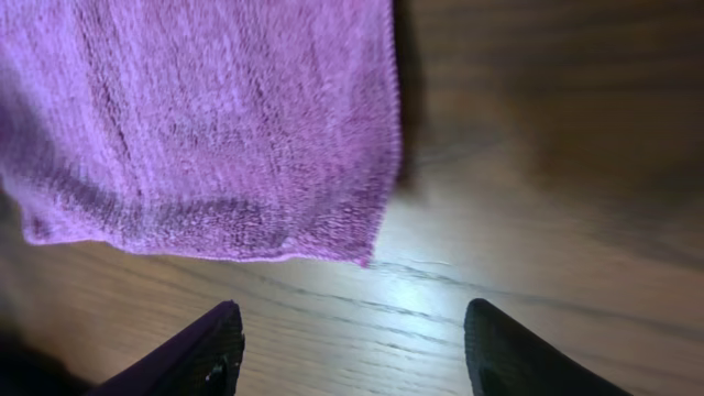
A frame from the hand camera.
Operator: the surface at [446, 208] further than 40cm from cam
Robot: Nope
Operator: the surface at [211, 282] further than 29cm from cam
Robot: Nope
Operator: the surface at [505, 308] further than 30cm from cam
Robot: Nope
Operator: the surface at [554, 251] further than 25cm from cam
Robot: Nope
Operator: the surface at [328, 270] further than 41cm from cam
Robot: Nope
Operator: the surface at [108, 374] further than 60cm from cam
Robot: Nope
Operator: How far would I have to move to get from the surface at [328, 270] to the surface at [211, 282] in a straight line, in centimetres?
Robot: Roughly 7.9cm
